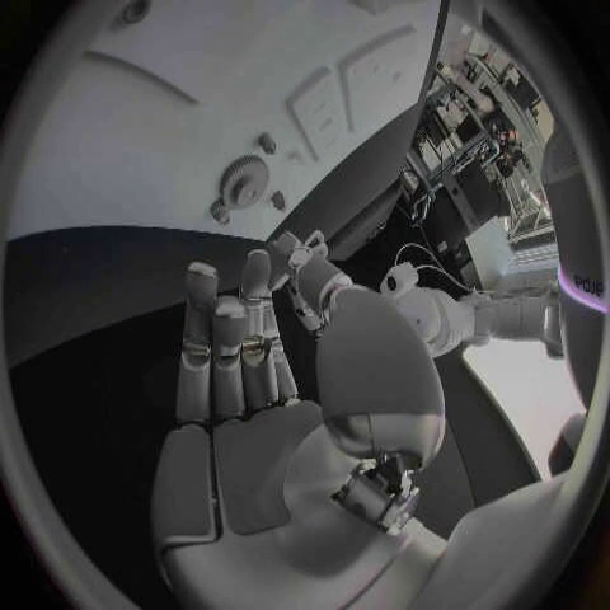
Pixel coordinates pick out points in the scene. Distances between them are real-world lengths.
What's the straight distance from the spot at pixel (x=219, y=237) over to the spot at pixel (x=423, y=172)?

1157 millimeters

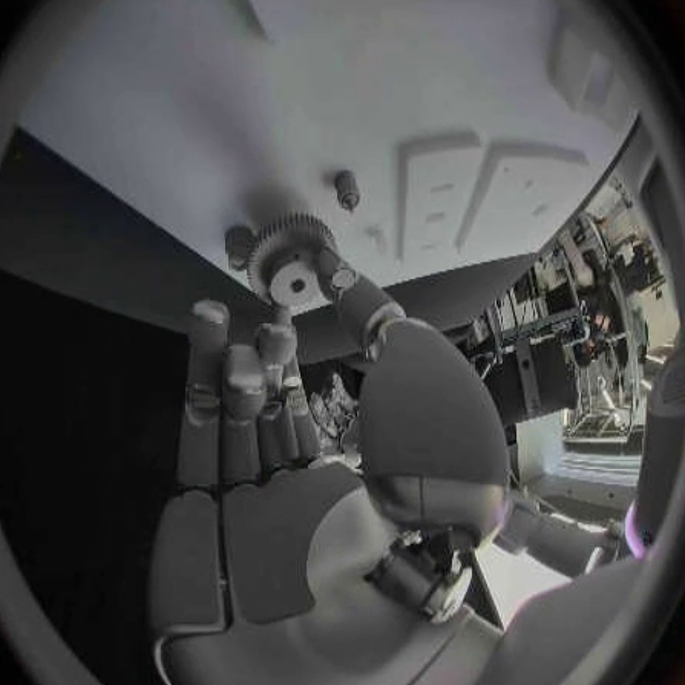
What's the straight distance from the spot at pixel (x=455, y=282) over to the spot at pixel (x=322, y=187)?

266 millimeters

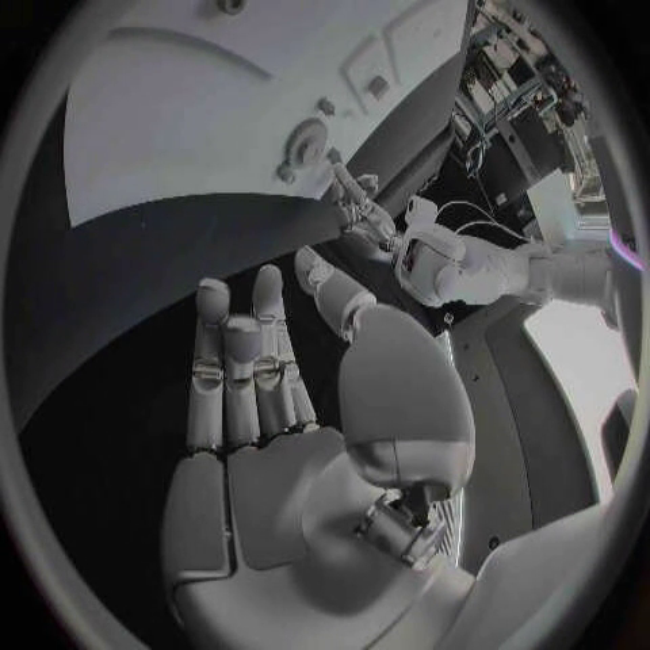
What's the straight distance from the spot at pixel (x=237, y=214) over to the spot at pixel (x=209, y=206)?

56 millimeters

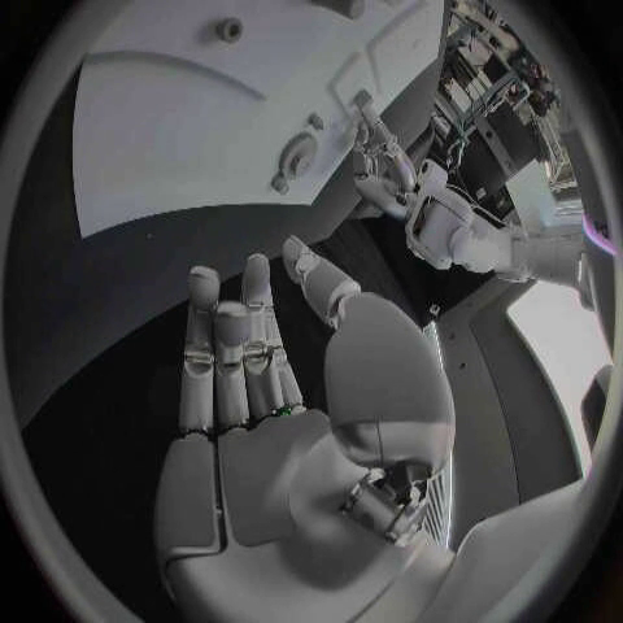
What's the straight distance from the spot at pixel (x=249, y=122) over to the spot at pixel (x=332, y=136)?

159 millimeters

